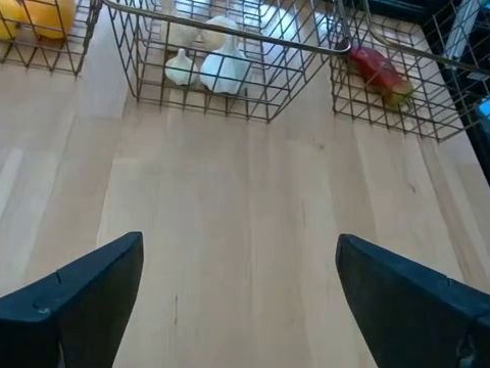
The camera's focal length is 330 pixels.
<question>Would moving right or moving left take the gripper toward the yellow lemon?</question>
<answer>left</answer>
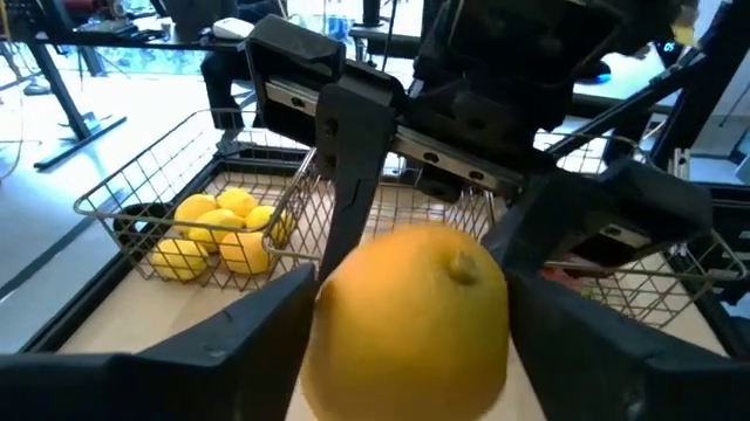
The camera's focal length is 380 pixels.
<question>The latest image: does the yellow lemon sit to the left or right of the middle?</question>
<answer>left</answer>
